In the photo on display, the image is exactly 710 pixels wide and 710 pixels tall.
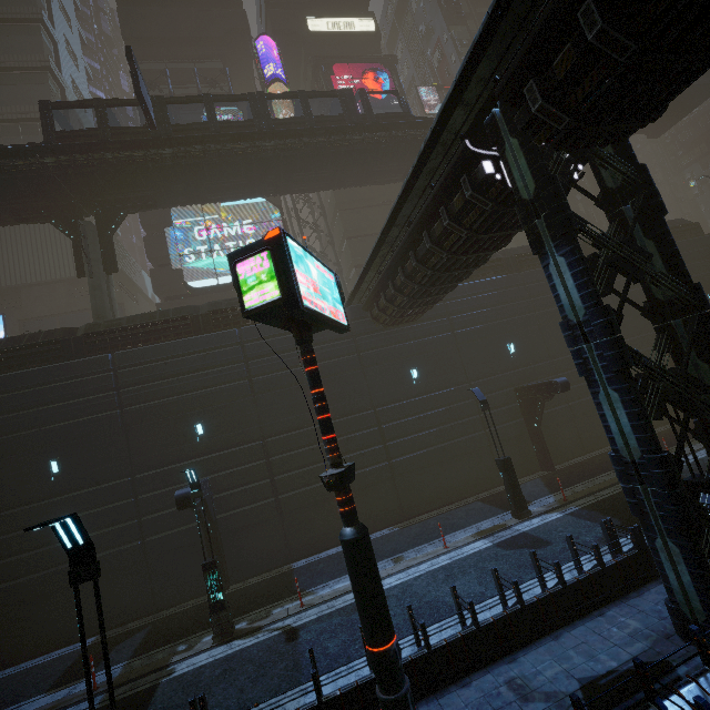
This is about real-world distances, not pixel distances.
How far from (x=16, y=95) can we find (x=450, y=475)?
5268cm

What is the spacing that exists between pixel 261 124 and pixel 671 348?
79.0ft

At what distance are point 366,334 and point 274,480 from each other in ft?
30.0

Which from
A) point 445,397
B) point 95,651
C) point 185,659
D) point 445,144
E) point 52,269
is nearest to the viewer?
point 445,144

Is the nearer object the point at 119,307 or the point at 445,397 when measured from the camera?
the point at 445,397

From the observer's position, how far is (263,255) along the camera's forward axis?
615 centimetres

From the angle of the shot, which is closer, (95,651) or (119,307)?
(95,651)

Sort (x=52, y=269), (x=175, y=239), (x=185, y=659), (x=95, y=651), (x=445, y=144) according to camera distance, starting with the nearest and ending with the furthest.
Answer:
(x=445, y=144) < (x=185, y=659) < (x=95, y=651) < (x=175, y=239) < (x=52, y=269)

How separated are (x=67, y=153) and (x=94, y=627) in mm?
23719

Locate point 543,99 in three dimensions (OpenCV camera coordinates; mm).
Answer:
(3586, -4876, 6770)

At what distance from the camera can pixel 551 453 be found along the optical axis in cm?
2100

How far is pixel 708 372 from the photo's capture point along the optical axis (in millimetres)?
7789

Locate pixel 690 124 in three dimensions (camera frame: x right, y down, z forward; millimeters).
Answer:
(55153, -37832, 58344)

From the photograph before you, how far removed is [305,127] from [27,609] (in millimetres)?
28628

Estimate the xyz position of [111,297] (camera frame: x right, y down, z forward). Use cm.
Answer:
(-1499, -352, 2186)

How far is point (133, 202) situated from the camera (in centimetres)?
2278

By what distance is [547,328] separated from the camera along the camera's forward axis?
2284 cm

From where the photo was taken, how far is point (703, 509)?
261 inches

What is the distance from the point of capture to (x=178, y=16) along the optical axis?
34.8 metres

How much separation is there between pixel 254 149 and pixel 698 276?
32.7 meters

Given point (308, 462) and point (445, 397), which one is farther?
point (445, 397)

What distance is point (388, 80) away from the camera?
36.1m

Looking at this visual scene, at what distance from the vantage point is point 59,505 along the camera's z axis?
50.9 feet
